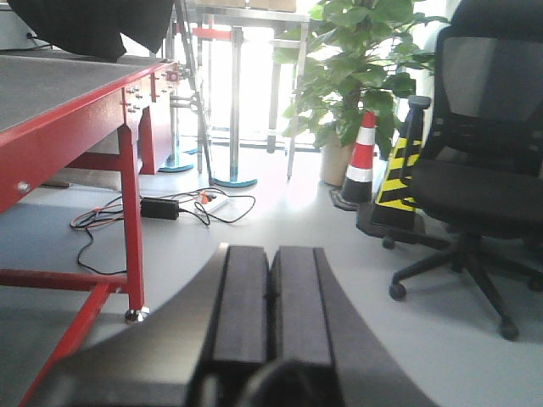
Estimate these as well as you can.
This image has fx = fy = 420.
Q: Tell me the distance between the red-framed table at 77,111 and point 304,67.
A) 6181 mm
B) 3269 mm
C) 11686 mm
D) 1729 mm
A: D
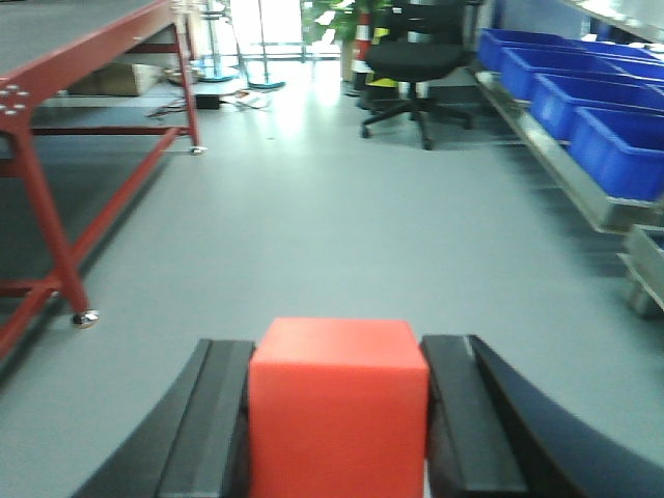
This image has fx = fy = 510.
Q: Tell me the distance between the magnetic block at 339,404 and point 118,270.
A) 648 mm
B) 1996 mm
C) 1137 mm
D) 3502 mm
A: B
